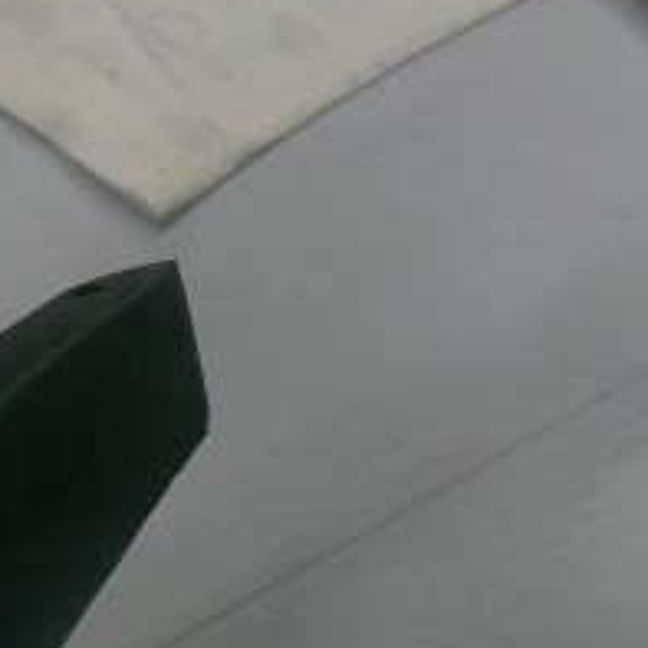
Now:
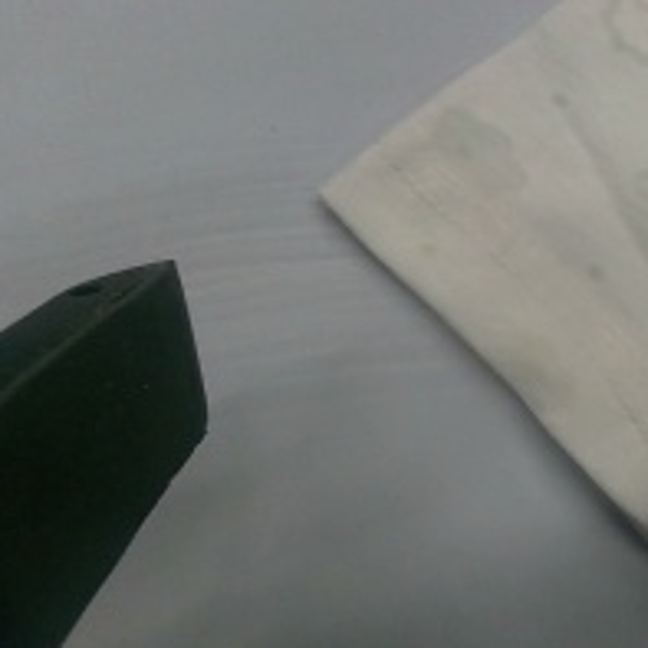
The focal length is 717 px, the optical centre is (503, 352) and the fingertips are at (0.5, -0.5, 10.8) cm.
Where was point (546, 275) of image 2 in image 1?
[75, 75]
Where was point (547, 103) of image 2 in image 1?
out of view
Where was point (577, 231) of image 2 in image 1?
[99, 51]
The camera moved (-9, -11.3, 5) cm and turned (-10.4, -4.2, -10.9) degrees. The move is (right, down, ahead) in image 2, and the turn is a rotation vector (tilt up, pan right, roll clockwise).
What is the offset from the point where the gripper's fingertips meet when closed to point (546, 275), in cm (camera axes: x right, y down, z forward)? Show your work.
In image 1: (75, 75)
Lens distortion: small
Without the rotation = (75, 75) rotated by (10.4, 4.2, 10.9) degrees = (180, -152)
Parallax in y = -152 - 275 = -427 px
Pixels from centre = -152 - 352 = -504 px
Depth = (focal length * move down - pixels from centre * move ahead) / parallax = (717 * (-11.3) - (-504) * 5) / (-427) = (-8102.1 - (-2520)) / (-427) = -5582.1 / (-427) = 13.1 cm
Right of the camera = (x - centre x) * depth / focal length = (546 - 503) * 13.1 / 717 = 0.8 cm
Down from the camera = (y - centre y) * depth / focal length = (275 - 352) * 13.1 / 717 = -1.4 cm
Offset = (right, down, depth) - fingertips = (0.8, -1.4, 13.1) - (0.5, -0.5, 10.8) = (0.3, -0.9, 2.3) cm
If I closed now, would that point be between the fingertips? no
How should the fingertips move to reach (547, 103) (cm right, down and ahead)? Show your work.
In image 1: out of view, so can't triangulate
Estimated depth ≈ 13.7 cm
Right of the camera = (x - centre x) * depth / focal length = (547 - 503) * 13.7 / 717 = 0.8 cm
Down from the camera = (y - centre y) * depth / focal length = (103 - 352) * 13.7 / 717 = -4.8 cm
Offset = (right, down, depth) - fingertips = (0.8, -4.8, 13.7) - (0.5, -0.5, 10.8) = (0.3, -4.3, 2.9) cm
If I closed now, would that point be between the fingertips? no
